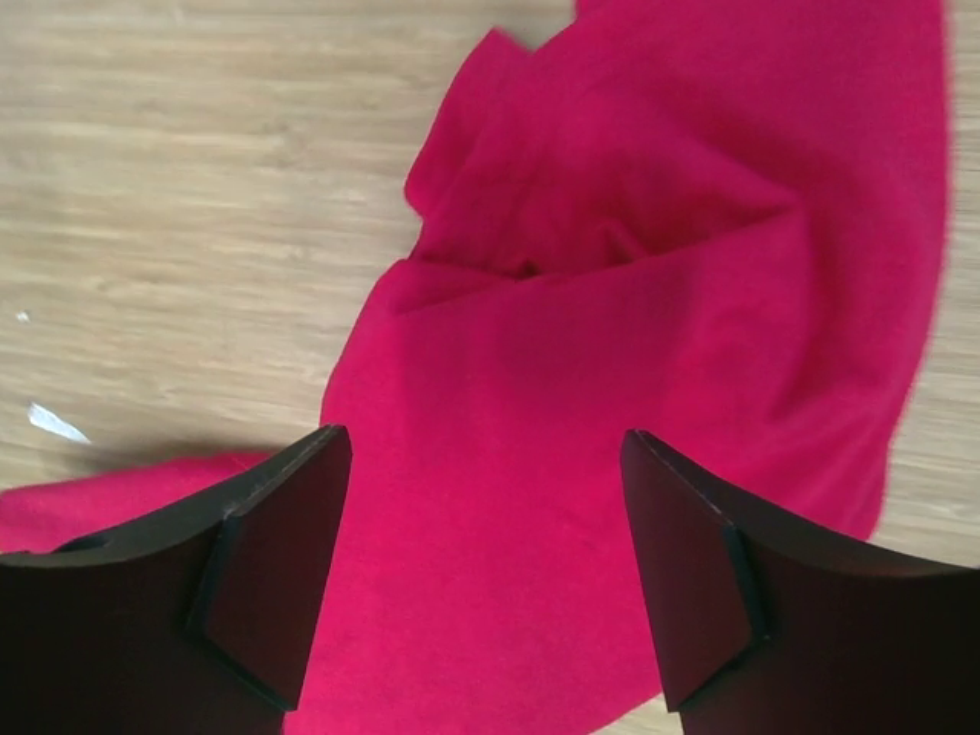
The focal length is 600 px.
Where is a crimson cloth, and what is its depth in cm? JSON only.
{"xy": [679, 202], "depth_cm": 19.2}
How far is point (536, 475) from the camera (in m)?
0.222
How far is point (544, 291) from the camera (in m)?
0.202
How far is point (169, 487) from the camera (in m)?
0.254
